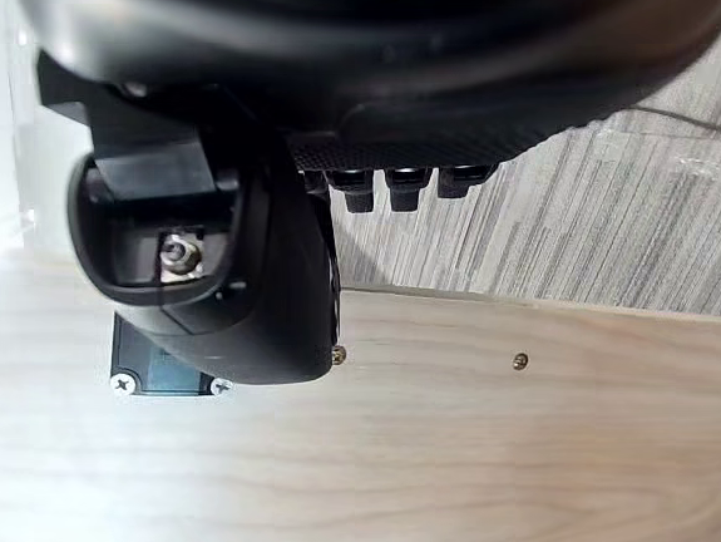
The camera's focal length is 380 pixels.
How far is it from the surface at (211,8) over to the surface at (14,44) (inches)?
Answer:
Straight line: 5.5 inches.
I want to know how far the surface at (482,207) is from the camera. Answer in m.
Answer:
It's 0.921 metres away.
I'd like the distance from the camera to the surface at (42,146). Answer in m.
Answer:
Around 0.131 metres.
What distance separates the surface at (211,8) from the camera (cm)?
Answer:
Roughly 4.2 centimetres from the viewpoint.
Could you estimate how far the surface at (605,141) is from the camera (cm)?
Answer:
Approximately 83.4 centimetres.
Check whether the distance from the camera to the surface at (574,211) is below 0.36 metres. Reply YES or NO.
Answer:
NO.
